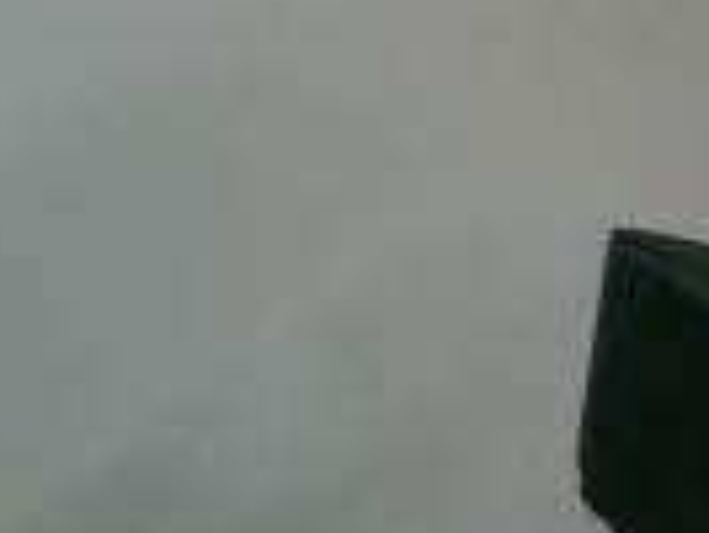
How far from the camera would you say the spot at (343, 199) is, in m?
0.165 m.
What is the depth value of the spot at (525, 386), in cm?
15.4 cm.
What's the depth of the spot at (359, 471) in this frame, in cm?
14.5 cm.
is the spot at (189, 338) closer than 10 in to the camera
Yes.
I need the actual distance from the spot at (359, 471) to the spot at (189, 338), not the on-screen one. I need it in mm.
27 mm.
